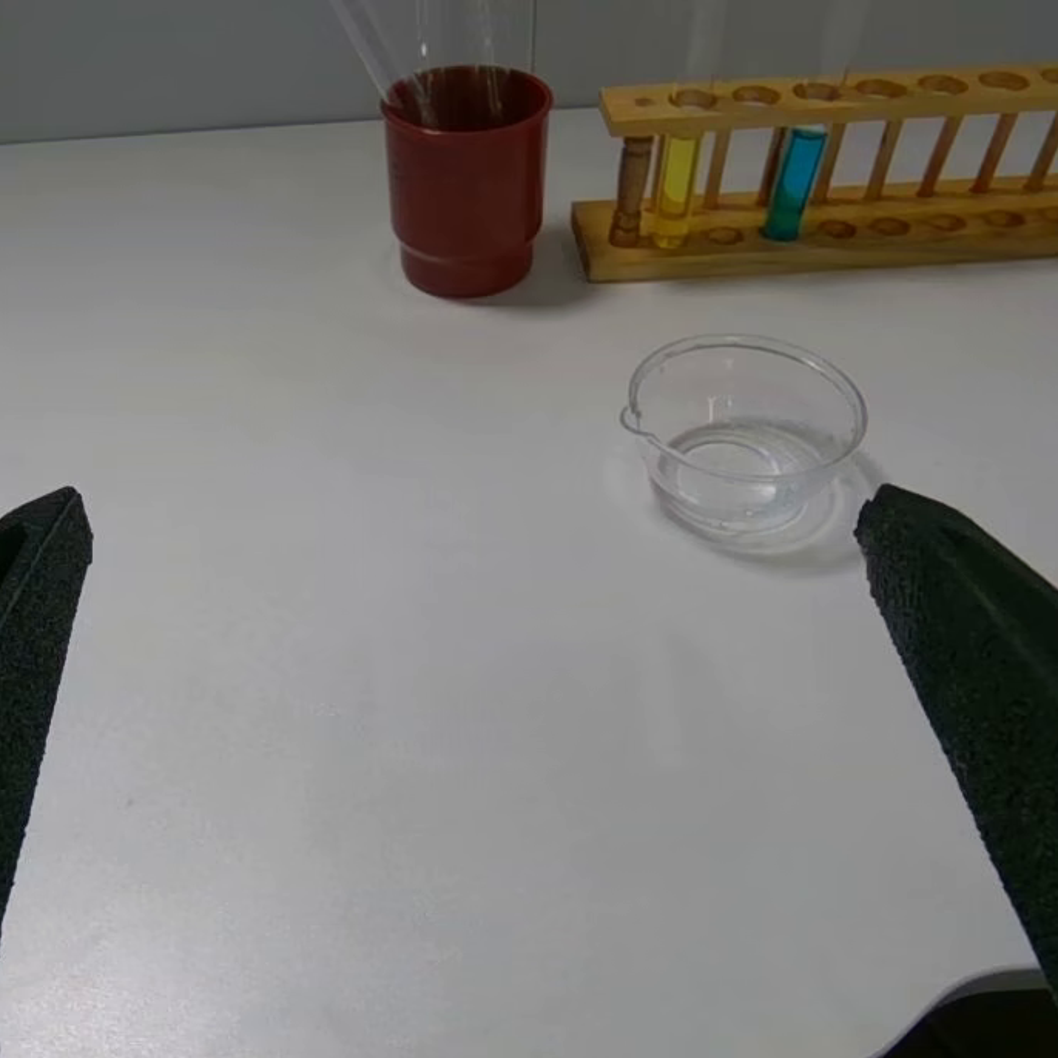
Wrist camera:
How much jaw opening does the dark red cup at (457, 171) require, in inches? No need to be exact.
3 inches
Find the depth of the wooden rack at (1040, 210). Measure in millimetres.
507 millimetres
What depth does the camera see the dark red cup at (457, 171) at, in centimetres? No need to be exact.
46 centimetres
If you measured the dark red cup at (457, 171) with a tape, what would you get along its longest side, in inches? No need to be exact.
4 inches
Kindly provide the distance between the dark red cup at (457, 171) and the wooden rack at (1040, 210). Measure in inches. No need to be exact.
12 inches
